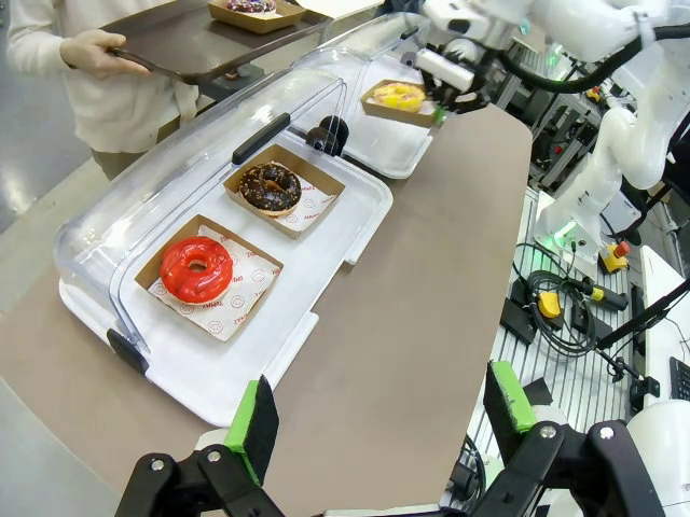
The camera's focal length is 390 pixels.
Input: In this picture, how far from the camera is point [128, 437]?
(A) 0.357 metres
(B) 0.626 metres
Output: (A) 0.357 metres
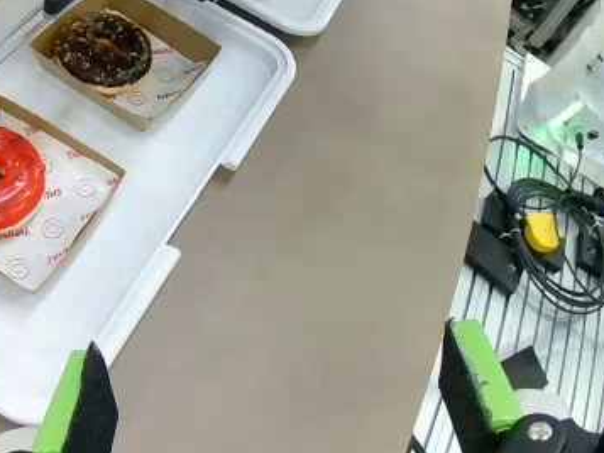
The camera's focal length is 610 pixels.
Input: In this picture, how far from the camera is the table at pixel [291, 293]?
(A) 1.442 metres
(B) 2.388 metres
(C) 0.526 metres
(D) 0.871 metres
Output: (C) 0.526 metres
